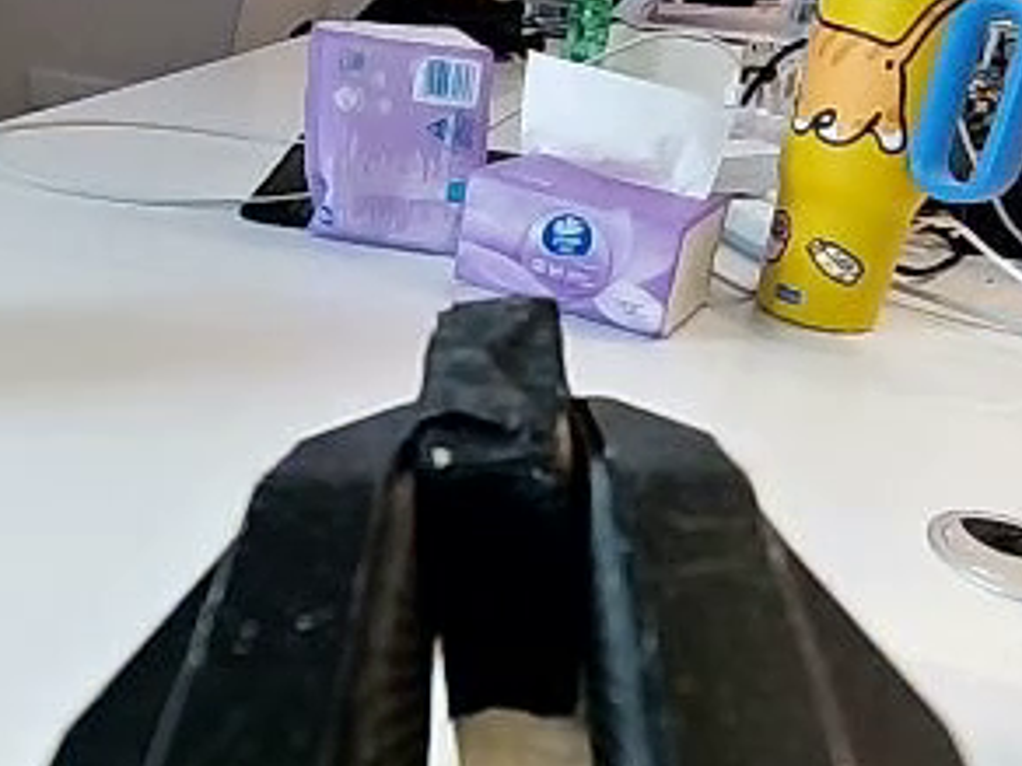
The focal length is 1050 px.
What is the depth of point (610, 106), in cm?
54.9
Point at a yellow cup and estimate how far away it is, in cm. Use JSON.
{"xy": [904, 12], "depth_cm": 51.0}
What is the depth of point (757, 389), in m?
0.442
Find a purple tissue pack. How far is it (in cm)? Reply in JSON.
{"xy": [397, 92], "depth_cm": 52.3}
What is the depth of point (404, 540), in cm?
7.7
